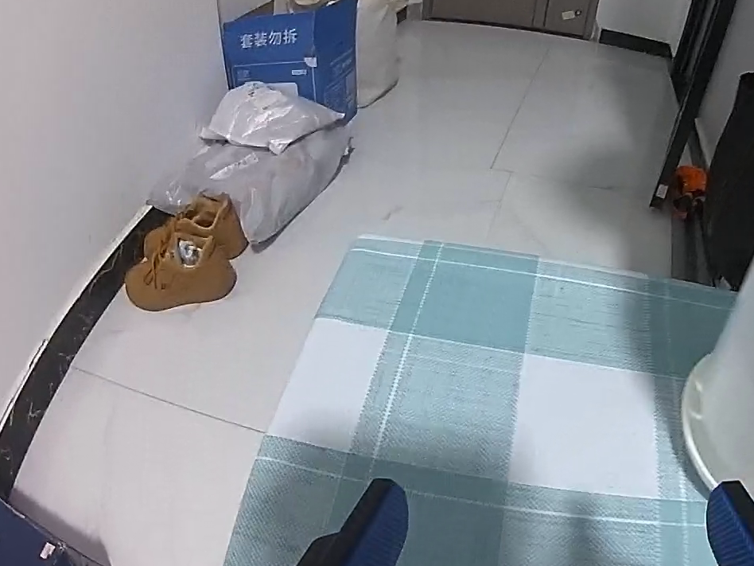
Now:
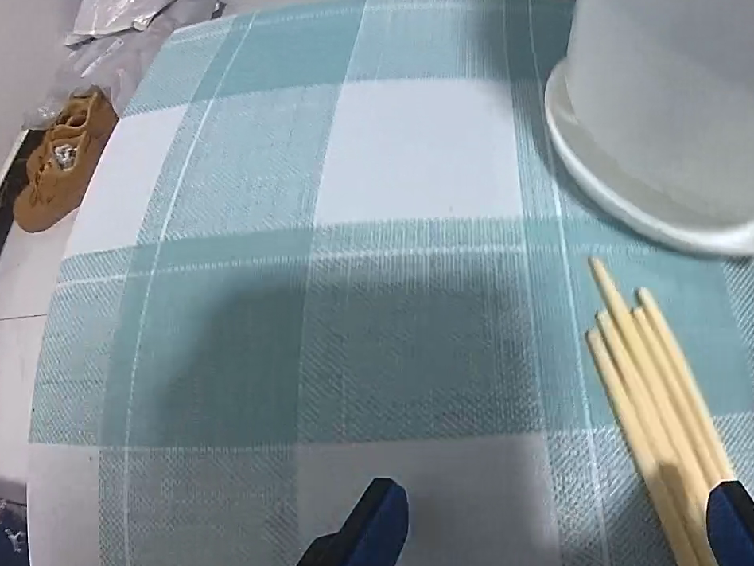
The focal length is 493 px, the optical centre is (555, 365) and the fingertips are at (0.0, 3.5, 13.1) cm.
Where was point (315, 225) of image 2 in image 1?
[509, 482]
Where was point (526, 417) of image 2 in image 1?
out of view
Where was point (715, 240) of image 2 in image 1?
out of view
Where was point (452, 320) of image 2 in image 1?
out of view
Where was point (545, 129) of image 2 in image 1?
[678, 423]
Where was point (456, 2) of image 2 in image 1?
[610, 284]
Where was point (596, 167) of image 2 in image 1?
[710, 465]
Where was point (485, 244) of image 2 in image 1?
[632, 517]
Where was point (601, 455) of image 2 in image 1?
out of view
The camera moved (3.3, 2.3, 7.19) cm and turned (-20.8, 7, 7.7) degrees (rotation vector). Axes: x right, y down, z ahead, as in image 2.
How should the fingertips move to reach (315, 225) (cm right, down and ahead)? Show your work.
Match in image 1: (509, 482)
Lens distortion: too large to triangulate
Depth: about 14.2 cm
Right of the camera: about -7.8 cm
Down from the camera: about -4.6 cm
Offset = (right, down, depth) - fingertips = (-7.8, -4.6, 14.2) - (0.0, 3.5, 13.1) = (-7.8, -8.1, 1.1) cm
Would closing now pinch that exact spot? no
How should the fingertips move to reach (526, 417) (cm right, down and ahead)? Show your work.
Match in image 1: out of view, so can't triangulate
Depth: about 13.7 cm
Right of the camera = (x - centre x) * depth / focal length = (526 - 555) * 13.7 / 493 = -0.8 cm
Down from the camera = (y - centre y) * depth / focal length = (417 - 365) * 13.7 / 493 = 1.4 cm
Offset = (right, down, depth) - fingertips = (-0.8, 1.4, 13.7) - (0.0, 3.5, 13.1) = (-0.8, -2.1, 0.6) cm
Would closing now pinch that exact spot? maybe
